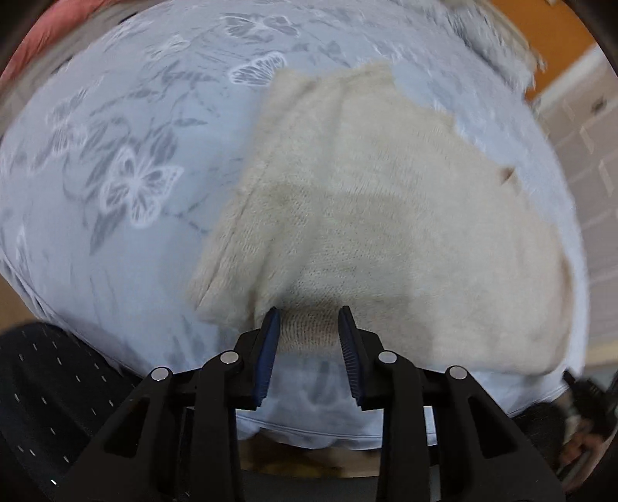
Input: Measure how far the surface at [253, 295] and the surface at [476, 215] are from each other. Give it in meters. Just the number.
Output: 0.234
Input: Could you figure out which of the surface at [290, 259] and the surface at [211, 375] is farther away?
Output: surface at [290, 259]
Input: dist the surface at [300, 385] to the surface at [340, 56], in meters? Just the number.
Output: 0.366
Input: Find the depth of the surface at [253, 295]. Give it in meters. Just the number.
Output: 0.129
